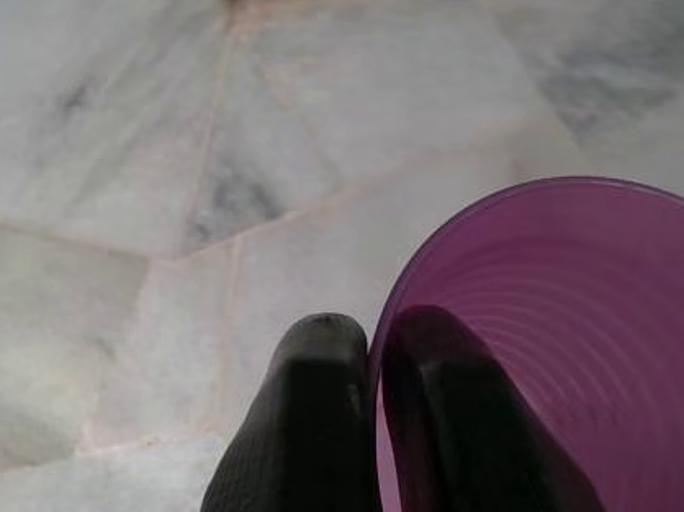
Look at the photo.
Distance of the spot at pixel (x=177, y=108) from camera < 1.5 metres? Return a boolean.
true

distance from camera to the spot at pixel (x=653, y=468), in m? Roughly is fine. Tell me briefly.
The spot at pixel (x=653, y=468) sits 0.13 metres from the camera.

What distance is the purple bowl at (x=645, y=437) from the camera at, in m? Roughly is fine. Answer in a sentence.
By my estimate, the purple bowl at (x=645, y=437) is 0.13 metres from the camera.

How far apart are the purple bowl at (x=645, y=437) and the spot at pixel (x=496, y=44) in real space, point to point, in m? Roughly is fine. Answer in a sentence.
As the crow flies, the purple bowl at (x=645, y=437) to the spot at pixel (x=496, y=44) is 0.75 metres.

